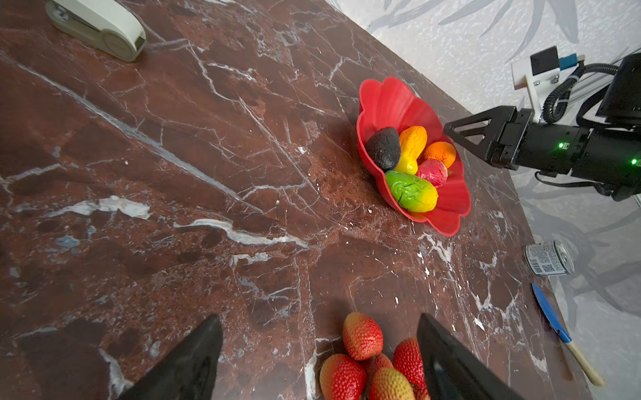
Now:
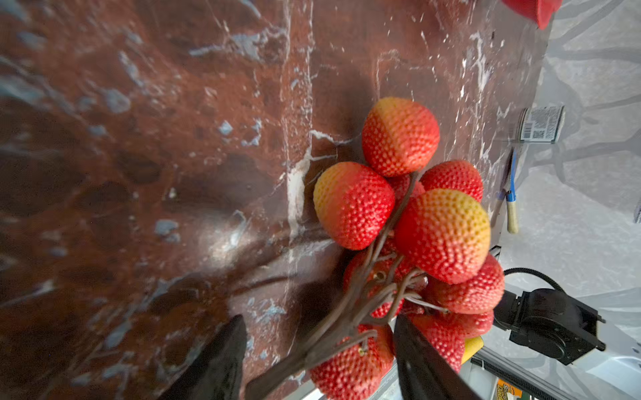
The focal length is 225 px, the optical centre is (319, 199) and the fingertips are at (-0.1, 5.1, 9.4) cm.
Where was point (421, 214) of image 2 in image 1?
[374, 386]
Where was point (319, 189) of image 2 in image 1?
[321, 374]
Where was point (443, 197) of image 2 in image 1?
[383, 374]
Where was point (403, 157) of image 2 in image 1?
[359, 351]
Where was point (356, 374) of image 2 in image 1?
out of view
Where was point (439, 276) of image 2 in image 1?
out of view
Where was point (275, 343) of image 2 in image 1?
out of view
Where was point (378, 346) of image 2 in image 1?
out of view
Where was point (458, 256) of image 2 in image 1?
out of view
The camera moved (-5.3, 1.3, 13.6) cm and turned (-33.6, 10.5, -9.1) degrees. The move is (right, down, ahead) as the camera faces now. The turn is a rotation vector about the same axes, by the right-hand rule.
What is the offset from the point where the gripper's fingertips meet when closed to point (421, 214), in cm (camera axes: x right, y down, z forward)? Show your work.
In image 1: (374, 386)
Lens distortion: small
With the camera's turn undone = (374, 386) rotated by (33.6, -10.5, 9.1) degrees = (310, 224)
Shift in x = 310 - 421 = -111 px
Pixels from centre = 310 - 319 = -9 px
Depth = (focal length × move right - pixels from centre × move ahead) / shift = (225 × (-5.3) - (-9) × 13.6) / (-111) = (-1192.5 - (-122.4)) / (-111) = -1070.1 / (-111) = 9.6 cm
Right of the camera = (x - centre x) × depth / focal length = (421 - 319) × 9.6 / 225 = 4.4 cm
Down from the camera = (y - centre y) × depth / focal length = (214 - 199) × 9.6 / 225 = 0.6 cm
From the fingertips = (right, down, depth) - fingertips = (4.4, 0.6, 9.6) - (-0.1, 5.1, 9.4) = (4.5, -4.5, 0.2) cm
Between the fingers? no
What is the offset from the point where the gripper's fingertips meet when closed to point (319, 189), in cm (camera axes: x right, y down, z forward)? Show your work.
In image 1: (321, 374)
Lens distortion: small
With the camera's turn undone = (321, 374) rotated by (33.6, -10.5, 9.1) degrees = (269, 213)
Shift in x = 269 - 319 = -50 px
Pixels from centre = 269 - 319 = -50 px
Depth = (focal length × move right - pixels from centre × move ahead) / shift = (225 × (-5.3) - (-50) × 13.6) / (-50) = (-1192.5 - (-680)) / (-50) = -512.5 / (-50) = 10.2 cm
Right of the camera = (x - centre x) × depth / focal length = (319 - 319) × 10.2 / 225 = 0.0 cm
Down from the camera = (y - centre y) × depth / focal length = (189 - 199) × 10.2 / 225 = -0.5 cm
From the fingertips = (right, down, depth) - fingertips = (0.0, -0.5, 10.2) - (-0.1, 5.1, 9.4) = (0.1, -5.6, 0.8) cm
Between the fingers? no
